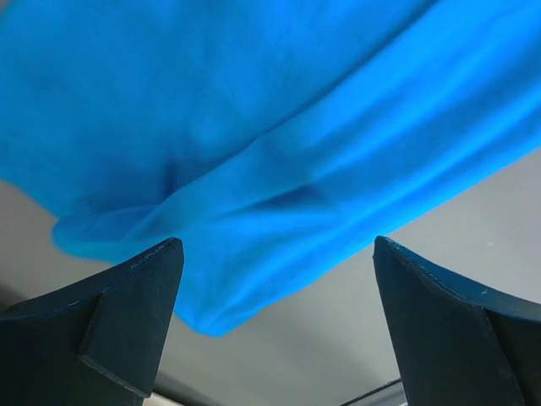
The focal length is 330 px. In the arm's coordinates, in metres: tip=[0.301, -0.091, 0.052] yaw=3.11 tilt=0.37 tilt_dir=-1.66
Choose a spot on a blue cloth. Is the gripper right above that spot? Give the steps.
Blue cloth: pixel (271, 133)
Where the gripper would land: (276, 215)
Gap right in the image ≈ -0.002 m
Gap up in the image ≈ 0.043 m
Image right, in the arm's axes = (cos(yaw), sin(yaw)) = (cos(3.11), sin(3.11)) = (-1.000, 0.032)
Image up, in the arm's axes = (-sin(yaw), cos(yaw)) = (-0.032, -1.000)
Move = gap right · image right + gap up · image up = -0.002 · (-1.000, 0.032) + 0.043 · (-0.032, -1.000) = (0.001, -0.043) m
Goal = tip + move = (0.301, -0.091) + (0.001, -0.043) = (0.302, -0.134) m
Length of the move = √(0.001² + (-0.043)²) = 0.043 m
Lined up (within 0.02 m)? 0.043 ≥ 0.02, so no
